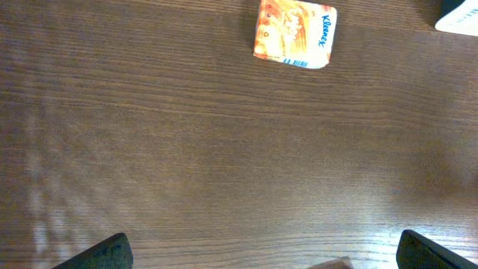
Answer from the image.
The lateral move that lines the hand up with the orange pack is 1.1 inches to the right.
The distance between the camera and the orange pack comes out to 10.0 inches.
